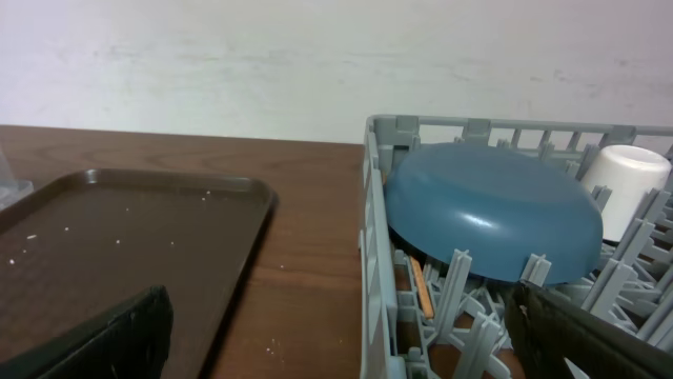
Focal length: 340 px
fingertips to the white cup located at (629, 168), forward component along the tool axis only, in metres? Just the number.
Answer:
0.235
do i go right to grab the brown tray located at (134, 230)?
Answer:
No.
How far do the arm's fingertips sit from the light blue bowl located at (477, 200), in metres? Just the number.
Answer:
0.207
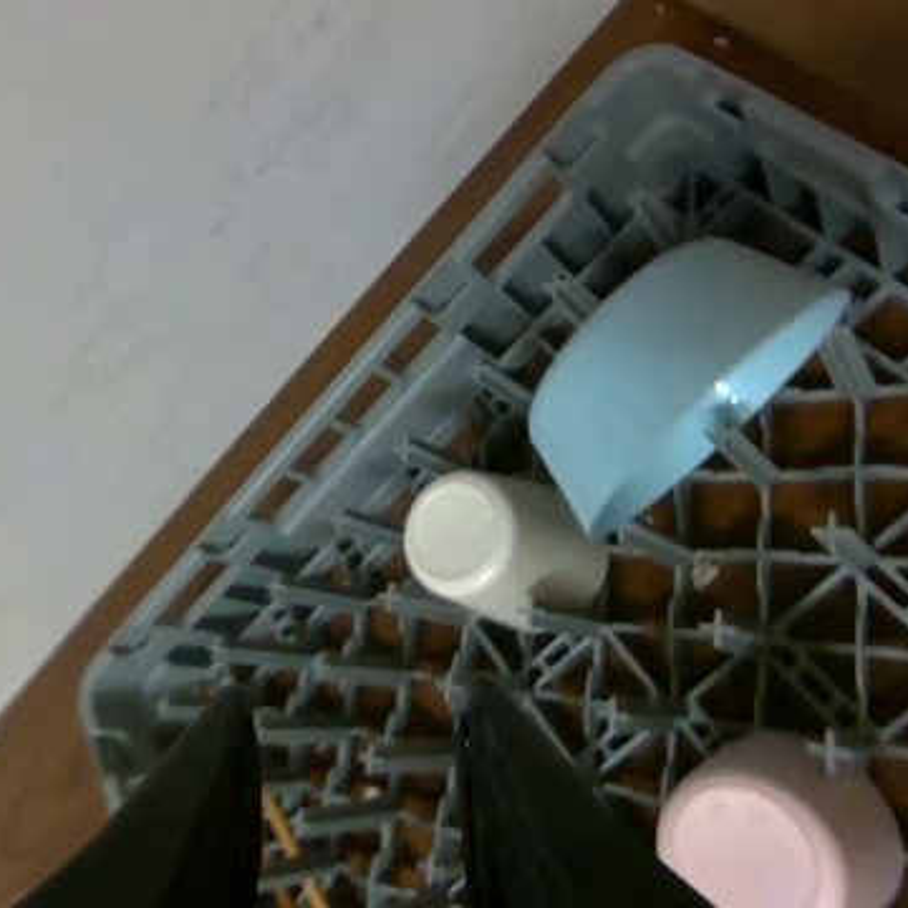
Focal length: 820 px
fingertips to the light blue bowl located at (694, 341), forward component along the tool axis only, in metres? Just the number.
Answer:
0.174
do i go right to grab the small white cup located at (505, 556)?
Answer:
Yes.
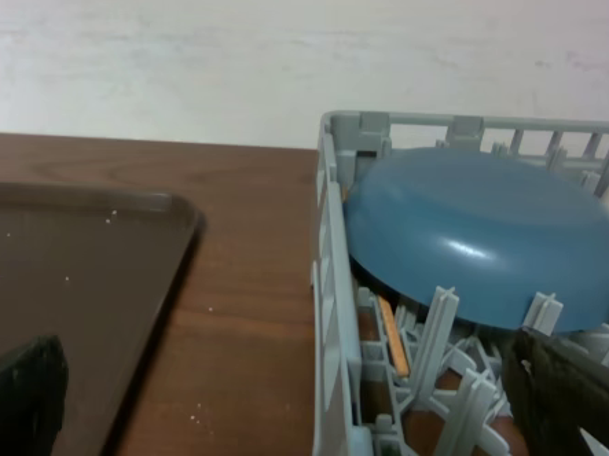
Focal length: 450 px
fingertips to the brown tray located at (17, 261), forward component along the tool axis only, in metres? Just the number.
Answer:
0.257
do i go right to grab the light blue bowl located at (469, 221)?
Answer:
Yes.
